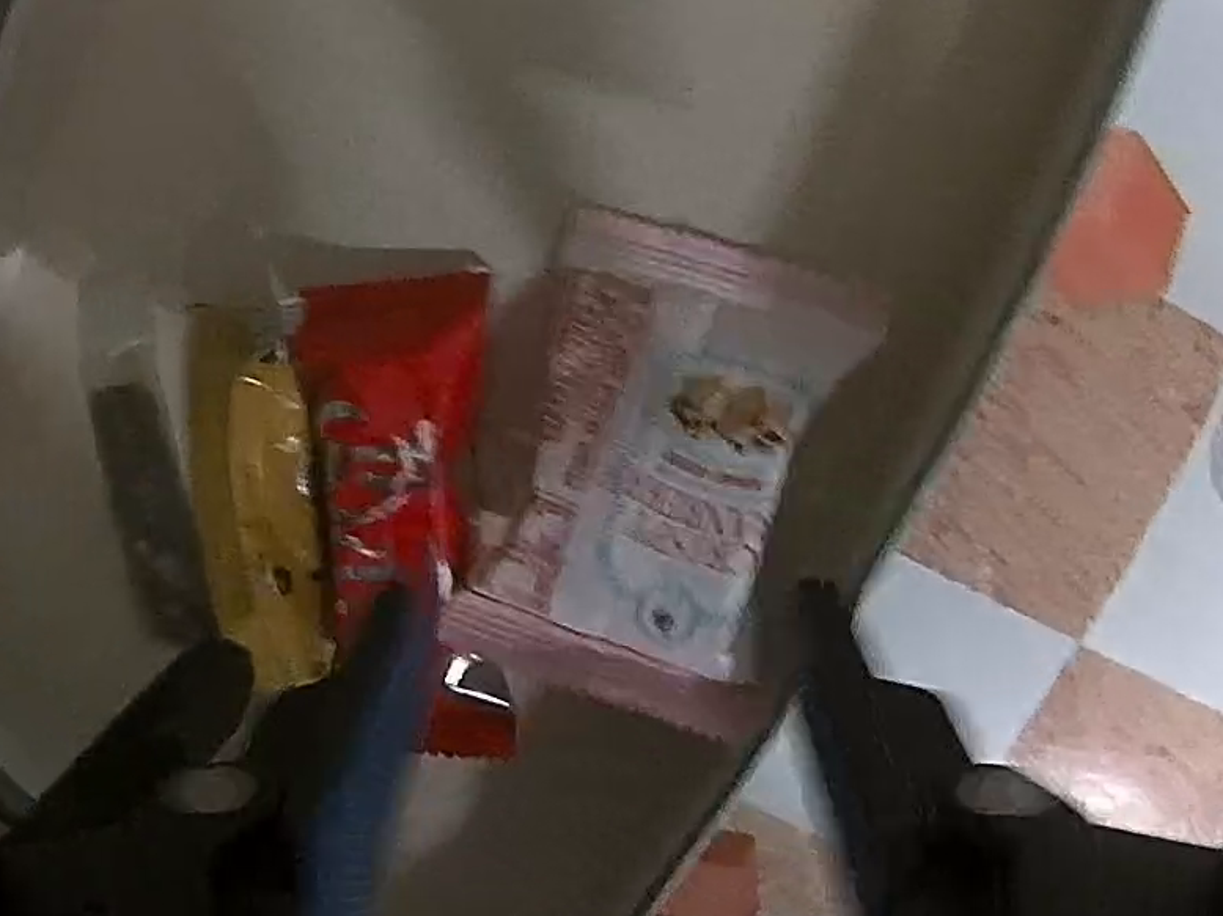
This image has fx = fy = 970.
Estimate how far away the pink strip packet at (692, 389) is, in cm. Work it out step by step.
Physical span ≈ 7.2 cm
Endpoints: (620, 652), (733, 243)
Span in the image = √((733 − 620)² + (652 − 243)²) = 424 px
Depth = focal length × physical span ÷ span in the image = 970 × 7.2 ÷ 424 = 16.5 cm
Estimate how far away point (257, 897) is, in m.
0.070
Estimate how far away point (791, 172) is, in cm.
16.3
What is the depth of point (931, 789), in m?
0.074
